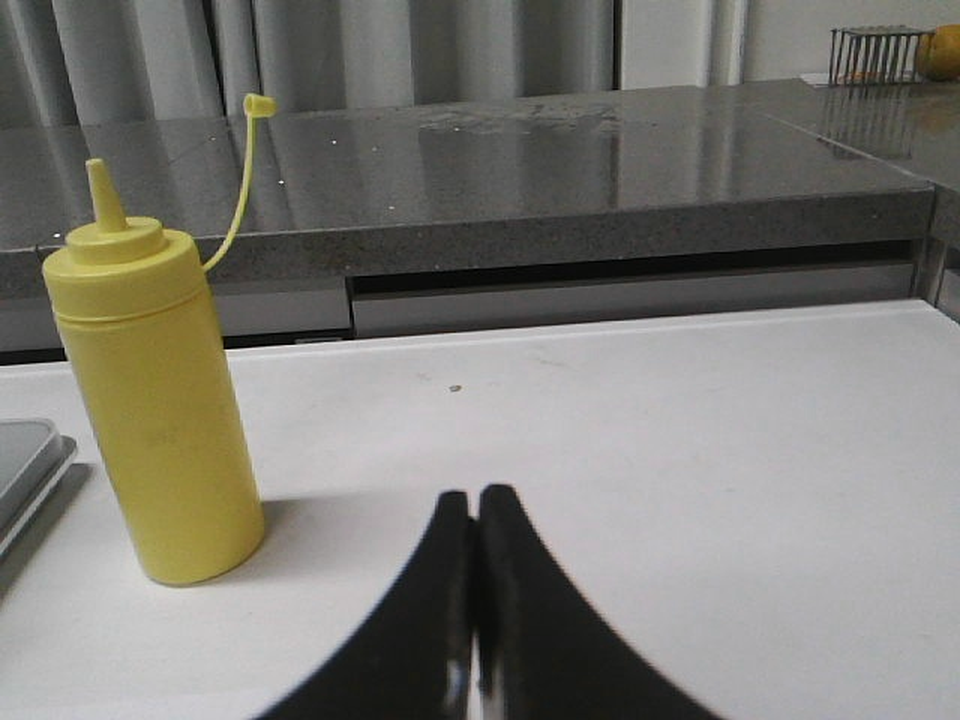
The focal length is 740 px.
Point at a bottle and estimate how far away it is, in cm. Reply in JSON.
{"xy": [138, 326], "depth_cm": 30.7}
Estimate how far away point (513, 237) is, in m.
0.567
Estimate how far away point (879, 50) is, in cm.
101.3
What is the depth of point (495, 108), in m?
1.029
